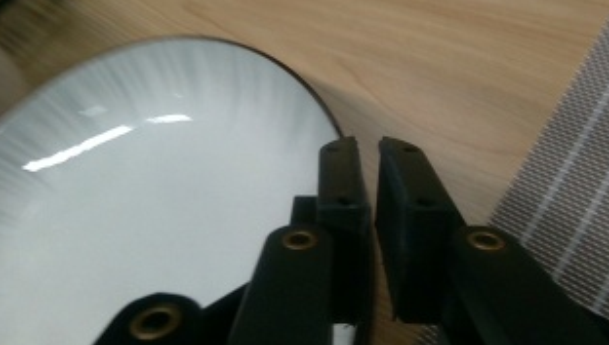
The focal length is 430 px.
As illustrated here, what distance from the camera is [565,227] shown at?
133 millimetres

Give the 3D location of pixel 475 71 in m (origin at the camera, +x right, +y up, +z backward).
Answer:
(0.070, 0.041, -0.167)

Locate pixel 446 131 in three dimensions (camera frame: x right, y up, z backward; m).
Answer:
(0.055, 0.016, -0.161)

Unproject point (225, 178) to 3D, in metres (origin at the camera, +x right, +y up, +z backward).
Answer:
(-0.032, -0.002, -0.176)

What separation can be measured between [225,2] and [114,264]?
6.00 inches

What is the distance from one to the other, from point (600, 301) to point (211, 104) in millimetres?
155

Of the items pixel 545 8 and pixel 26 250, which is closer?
pixel 545 8

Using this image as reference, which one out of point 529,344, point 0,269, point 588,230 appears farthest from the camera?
point 0,269

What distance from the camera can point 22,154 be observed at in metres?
0.192

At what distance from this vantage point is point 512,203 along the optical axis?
0.142 metres

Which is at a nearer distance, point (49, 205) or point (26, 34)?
point (49, 205)

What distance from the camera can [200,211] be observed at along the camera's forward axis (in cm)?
17.5

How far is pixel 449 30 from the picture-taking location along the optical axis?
18.0 centimetres

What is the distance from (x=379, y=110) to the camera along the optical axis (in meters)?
0.176

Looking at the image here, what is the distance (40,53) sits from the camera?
0.941 ft

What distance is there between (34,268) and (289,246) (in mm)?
167

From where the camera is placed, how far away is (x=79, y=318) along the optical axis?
0.570 ft

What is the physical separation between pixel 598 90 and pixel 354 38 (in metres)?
0.103

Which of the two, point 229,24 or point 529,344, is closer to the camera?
point 529,344

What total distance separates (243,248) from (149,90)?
85 millimetres

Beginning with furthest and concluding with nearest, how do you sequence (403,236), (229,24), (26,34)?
(26,34) → (229,24) → (403,236)

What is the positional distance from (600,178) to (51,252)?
218 millimetres

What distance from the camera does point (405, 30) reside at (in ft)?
0.620
